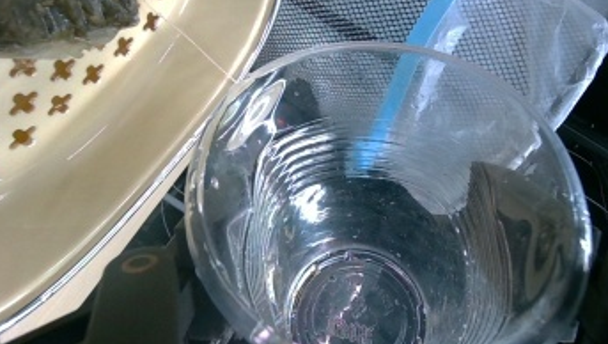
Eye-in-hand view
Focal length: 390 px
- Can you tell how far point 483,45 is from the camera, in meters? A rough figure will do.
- 0.23 m.
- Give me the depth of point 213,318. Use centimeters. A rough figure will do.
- 8 cm.
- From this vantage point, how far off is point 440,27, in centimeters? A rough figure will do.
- 23 cm.
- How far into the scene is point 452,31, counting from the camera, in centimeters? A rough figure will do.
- 23 cm.
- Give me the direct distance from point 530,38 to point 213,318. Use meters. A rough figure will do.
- 0.24 m.
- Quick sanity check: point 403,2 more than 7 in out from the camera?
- Yep.
